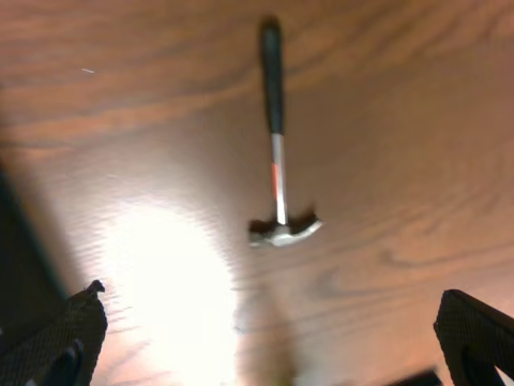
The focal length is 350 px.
fingertips to the small hammer at (278,234) = 23.1cm
